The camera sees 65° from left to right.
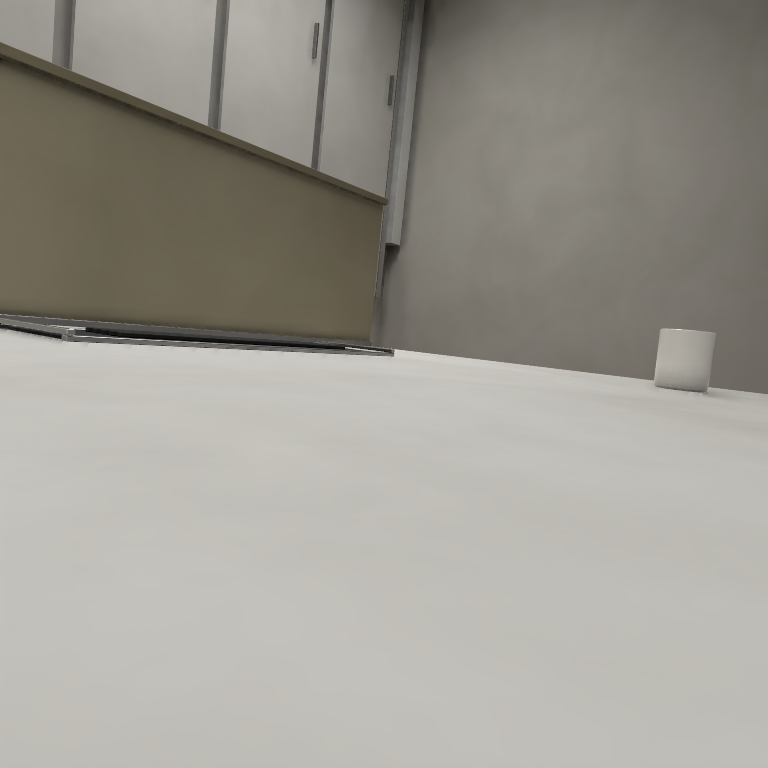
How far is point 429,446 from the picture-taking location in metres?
0.250

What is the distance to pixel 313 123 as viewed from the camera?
2.767 metres

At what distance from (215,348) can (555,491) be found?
2.261ft

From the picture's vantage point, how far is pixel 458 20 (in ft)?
10.314

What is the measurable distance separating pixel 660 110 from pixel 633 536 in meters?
2.926

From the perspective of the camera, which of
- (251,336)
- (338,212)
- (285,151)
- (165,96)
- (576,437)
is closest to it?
(576,437)

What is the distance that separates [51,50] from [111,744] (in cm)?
230.4

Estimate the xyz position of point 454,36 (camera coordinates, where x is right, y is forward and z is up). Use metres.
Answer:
(0.369, 3.159, 1.820)

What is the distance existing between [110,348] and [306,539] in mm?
564

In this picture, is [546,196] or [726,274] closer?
[726,274]

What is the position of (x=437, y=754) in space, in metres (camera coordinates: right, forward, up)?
(0.006, 0.066, -0.041)

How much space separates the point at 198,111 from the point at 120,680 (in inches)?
100.21

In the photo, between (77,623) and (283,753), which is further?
(77,623)

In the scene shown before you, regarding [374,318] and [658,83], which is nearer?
[658,83]

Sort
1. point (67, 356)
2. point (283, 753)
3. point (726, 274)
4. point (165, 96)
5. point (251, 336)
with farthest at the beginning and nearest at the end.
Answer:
1. point (726, 274)
2. point (165, 96)
3. point (251, 336)
4. point (67, 356)
5. point (283, 753)

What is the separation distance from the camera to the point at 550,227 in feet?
9.396

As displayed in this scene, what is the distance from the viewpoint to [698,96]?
8.162 feet

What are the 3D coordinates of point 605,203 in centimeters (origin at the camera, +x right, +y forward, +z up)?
(99.6, 271.3, 81.2)

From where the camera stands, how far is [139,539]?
4.67 inches

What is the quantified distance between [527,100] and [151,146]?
2317mm

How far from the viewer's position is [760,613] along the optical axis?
113mm

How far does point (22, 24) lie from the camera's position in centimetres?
177.9

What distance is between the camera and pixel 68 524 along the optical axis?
0.123 m
